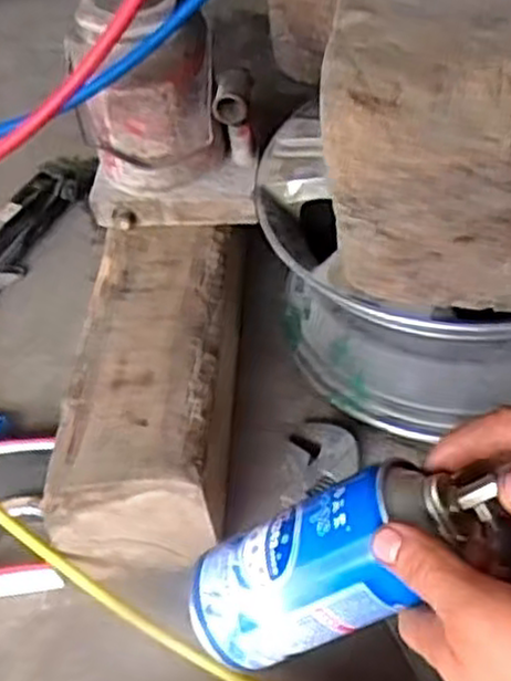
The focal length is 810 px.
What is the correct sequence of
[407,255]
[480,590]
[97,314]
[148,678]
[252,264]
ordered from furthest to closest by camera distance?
[252,264]
[97,314]
[148,678]
[407,255]
[480,590]

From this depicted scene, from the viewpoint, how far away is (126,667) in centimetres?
75.2

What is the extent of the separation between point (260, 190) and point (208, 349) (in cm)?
18.2

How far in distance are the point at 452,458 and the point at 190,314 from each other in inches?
19.31

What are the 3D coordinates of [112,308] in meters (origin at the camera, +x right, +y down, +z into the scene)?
(-0.143, -0.032, 0.844)

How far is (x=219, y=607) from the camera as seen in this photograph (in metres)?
0.395

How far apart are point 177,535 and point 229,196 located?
1.186 ft

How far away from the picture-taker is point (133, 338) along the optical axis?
817mm

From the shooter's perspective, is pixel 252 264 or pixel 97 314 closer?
pixel 97 314

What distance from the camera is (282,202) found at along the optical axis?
85.9 cm

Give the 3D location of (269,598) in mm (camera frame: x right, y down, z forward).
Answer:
(7, 119, 380)

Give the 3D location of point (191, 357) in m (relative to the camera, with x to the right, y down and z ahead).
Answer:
(-0.060, 0.016, 0.794)

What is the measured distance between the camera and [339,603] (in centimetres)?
36.4

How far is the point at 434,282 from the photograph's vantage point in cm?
40.1

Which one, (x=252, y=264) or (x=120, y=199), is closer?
(x=120, y=199)

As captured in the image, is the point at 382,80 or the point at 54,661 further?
the point at 54,661

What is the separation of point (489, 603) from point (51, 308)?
871 millimetres

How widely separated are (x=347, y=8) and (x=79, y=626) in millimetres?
612

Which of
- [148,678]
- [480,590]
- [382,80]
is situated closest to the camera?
[480,590]

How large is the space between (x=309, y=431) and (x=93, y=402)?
23.3 centimetres

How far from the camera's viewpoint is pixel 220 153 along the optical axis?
2.892 feet

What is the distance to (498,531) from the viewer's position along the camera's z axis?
351 mm

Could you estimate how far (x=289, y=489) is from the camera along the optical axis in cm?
81.8
